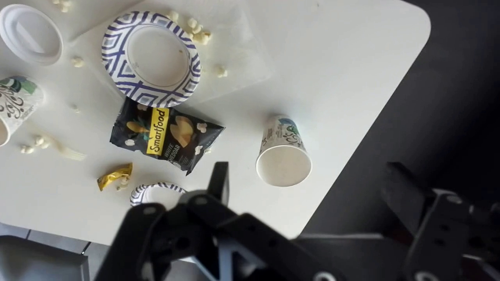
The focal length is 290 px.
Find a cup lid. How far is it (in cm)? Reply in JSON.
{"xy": [30, 33], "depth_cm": 45.4}
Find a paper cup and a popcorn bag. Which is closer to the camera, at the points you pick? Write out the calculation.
Paper cup: at (283, 164), depth ~ 46.0 cm
Popcorn bag: at (172, 137), depth ~ 51.7 cm
Comparison: 46.0 < 51.7
Closer: paper cup
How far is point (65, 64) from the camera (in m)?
0.482
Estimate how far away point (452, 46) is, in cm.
68.9
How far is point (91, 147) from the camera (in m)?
0.585
